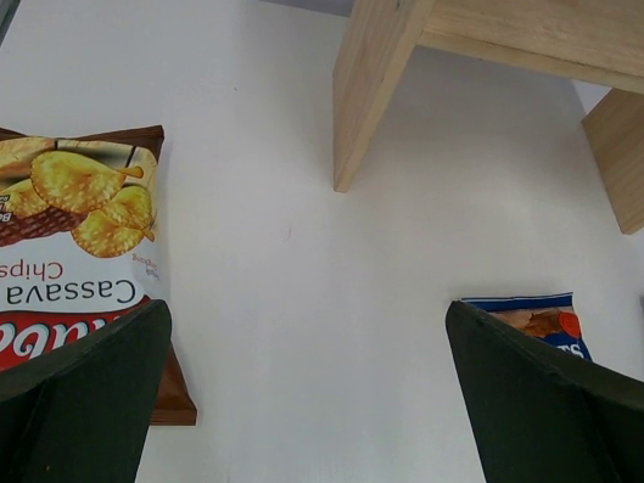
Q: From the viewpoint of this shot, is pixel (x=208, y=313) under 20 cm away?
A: Nope.
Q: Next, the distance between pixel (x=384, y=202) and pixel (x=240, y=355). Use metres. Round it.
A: 0.24 m.
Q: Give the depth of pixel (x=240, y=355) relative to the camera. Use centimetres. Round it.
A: 42 cm.
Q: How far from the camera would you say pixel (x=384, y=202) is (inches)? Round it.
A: 22 in.
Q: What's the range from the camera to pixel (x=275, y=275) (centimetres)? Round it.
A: 47 cm.
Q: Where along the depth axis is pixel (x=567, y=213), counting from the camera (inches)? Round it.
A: 24 in.
